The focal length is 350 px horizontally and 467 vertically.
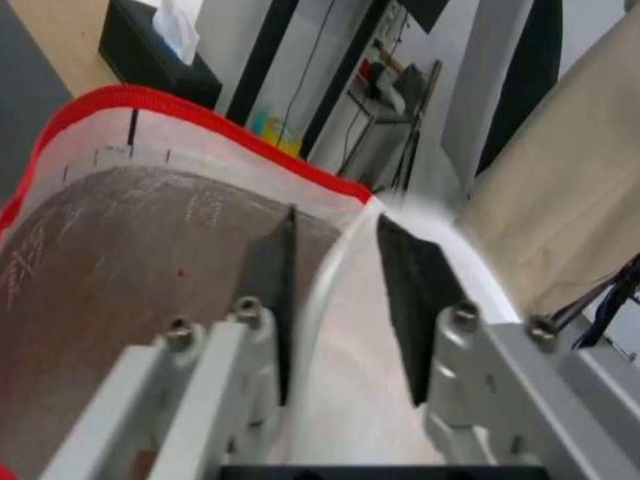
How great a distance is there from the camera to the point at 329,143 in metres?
1.684

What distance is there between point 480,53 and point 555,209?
0.915m

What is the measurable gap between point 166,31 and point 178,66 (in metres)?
0.061

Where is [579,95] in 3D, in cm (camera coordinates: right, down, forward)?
(54.0, -22.6, 72.5)

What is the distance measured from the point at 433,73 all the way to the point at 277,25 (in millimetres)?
1817

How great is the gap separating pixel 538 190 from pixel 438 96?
1.831 m

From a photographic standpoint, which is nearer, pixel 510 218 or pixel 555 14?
pixel 510 218

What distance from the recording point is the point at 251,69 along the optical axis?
863mm

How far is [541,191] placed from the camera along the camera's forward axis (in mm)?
750

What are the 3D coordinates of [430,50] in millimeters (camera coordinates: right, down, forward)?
(742, -962, 2341)

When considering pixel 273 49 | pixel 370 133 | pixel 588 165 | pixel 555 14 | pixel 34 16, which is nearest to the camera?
pixel 34 16

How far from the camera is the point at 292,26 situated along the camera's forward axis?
0.965 m

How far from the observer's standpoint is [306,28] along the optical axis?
1.026 m

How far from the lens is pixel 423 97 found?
2.301 meters

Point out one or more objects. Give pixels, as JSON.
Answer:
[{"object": "white bowl", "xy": [341, 353]}]

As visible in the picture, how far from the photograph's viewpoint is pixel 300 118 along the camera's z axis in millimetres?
1306

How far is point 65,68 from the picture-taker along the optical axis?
0.571 m

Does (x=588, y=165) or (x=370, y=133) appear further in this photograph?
(x=370, y=133)
